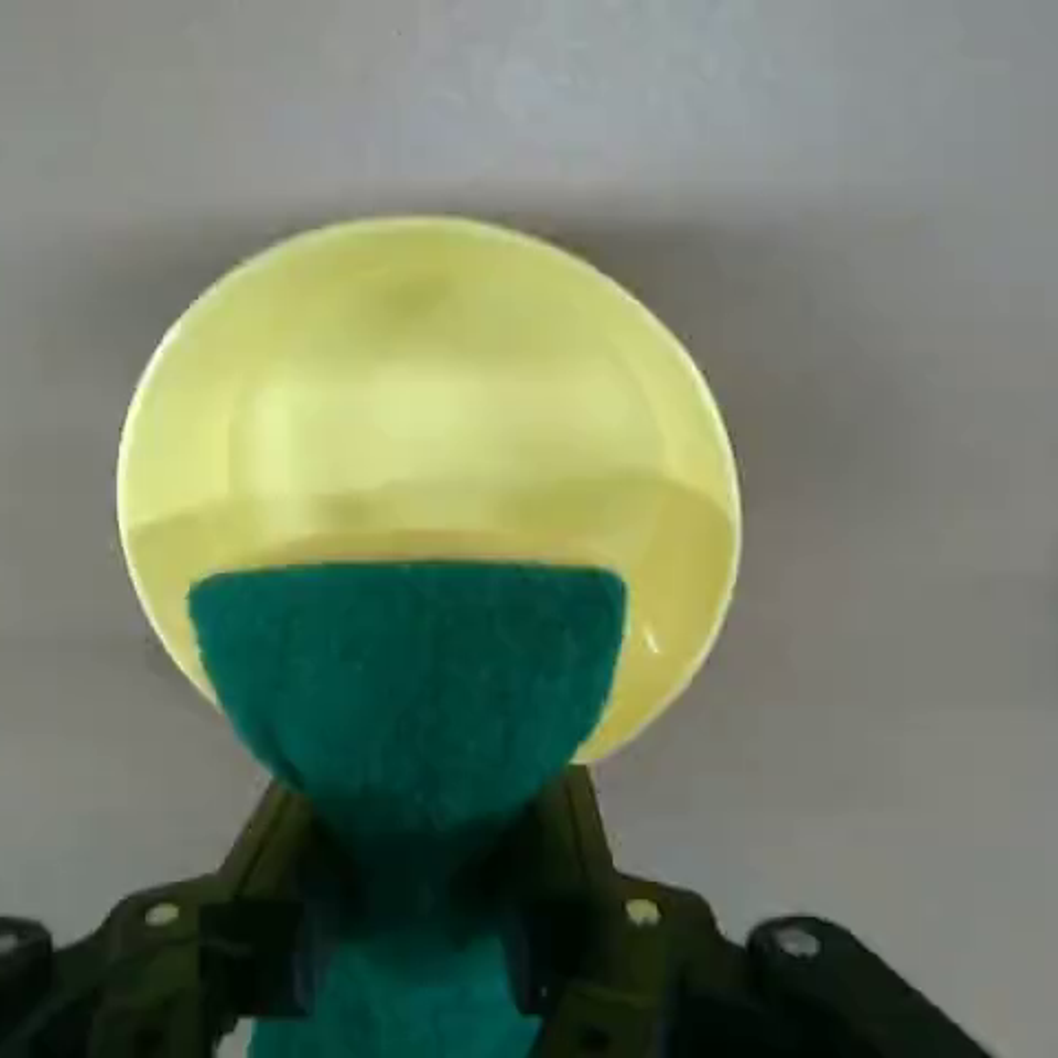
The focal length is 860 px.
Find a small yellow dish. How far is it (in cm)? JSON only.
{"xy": [433, 422], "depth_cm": 19.5}
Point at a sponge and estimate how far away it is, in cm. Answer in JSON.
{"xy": [406, 706], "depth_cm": 11.6}
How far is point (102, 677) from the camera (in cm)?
23.3
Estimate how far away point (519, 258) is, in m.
0.149
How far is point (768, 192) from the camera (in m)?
0.177
